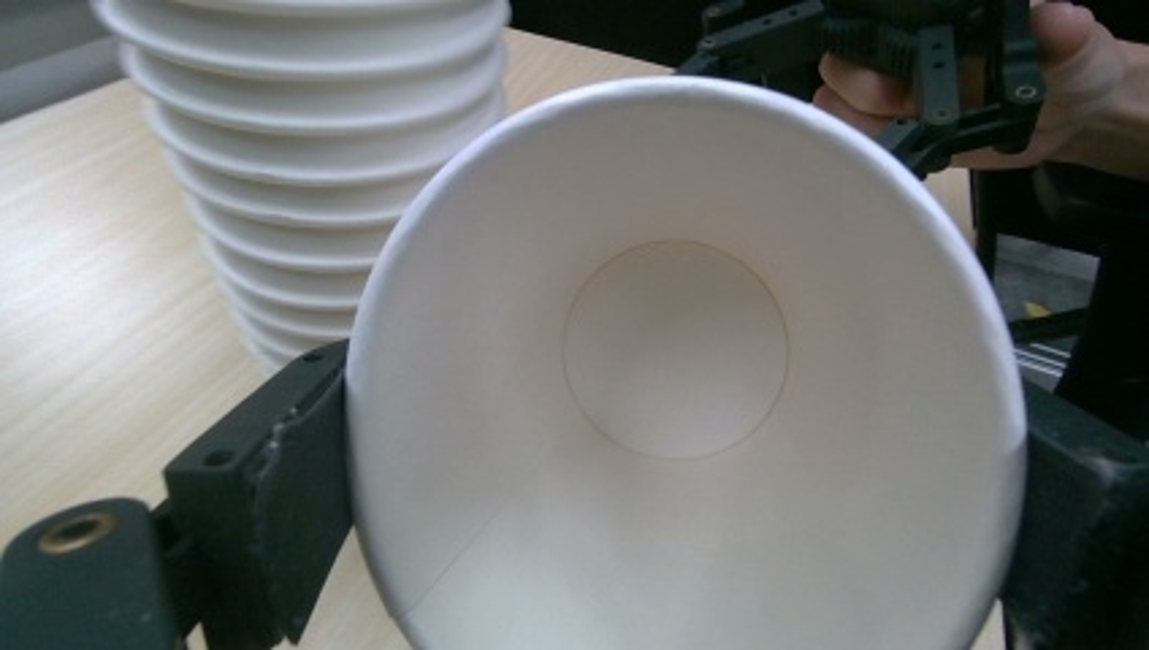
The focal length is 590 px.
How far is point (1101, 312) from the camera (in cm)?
37.4
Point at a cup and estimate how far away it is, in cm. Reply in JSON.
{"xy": [678, 326], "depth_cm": 10.1}
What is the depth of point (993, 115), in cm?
17.6
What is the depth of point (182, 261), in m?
0.304
